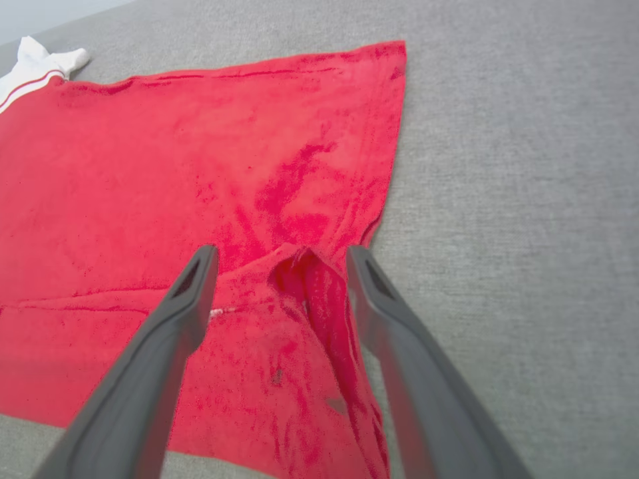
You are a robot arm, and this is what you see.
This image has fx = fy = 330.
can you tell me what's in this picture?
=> a piece of red fabric, with a white striped bit at the top left, lies on a grey surface with two dark gripper fingers reaching in from the bottom.
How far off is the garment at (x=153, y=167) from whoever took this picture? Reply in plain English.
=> I'd say 20.1 cm.
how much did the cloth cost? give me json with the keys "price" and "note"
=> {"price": null, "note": "can't tell the price from a photo"}
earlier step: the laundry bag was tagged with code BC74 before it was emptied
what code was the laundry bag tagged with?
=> BC74
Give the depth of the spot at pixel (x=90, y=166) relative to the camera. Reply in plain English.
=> It's roughly 21.1 cm from the lens.
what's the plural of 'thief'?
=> thieves
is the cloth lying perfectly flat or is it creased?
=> it's creased, with a raised fold between the gripper fingers.
